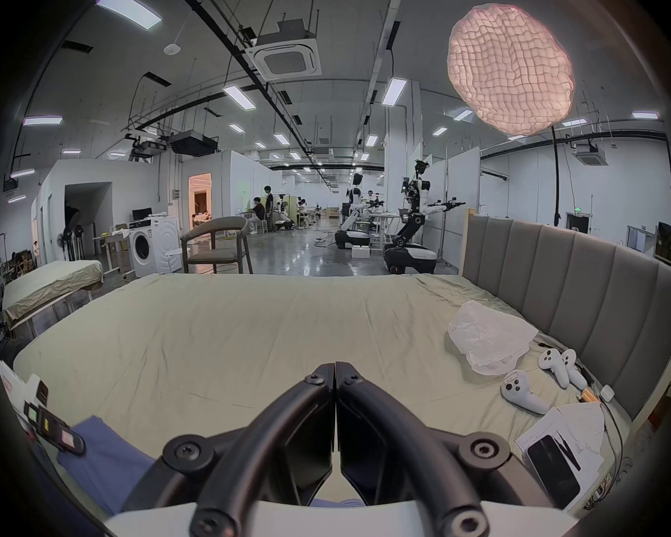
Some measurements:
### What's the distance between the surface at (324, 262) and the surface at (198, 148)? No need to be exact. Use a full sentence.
The distance from the surface at (324, 262) to the surface at (198, 148) is 21 feet.

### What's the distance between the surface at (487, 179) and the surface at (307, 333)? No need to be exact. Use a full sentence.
The distance from the surface at (487, 179) to the surface at (307, 333) is 32 feet.

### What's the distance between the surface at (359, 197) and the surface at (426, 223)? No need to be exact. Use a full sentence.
The distance from the surface at (359, 197) to the surface at (426, 223) is 5 feet.

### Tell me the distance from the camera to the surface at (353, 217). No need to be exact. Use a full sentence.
Relative to the camera, the surface at (353, 217) sits at a depth of 13 feet.

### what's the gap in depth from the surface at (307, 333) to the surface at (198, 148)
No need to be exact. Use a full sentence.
From the camera, the surface at (198, 148) is more distant than the surface at (307, 333) by 16 feet.

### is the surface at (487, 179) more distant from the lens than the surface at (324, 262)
yes

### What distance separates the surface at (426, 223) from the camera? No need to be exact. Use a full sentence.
From the lens, the surface at (426, 223) is about 13 feet away.

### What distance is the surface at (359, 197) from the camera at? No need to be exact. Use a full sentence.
Looking through the camera, the surface at (359, 197) is about 13 feet away.

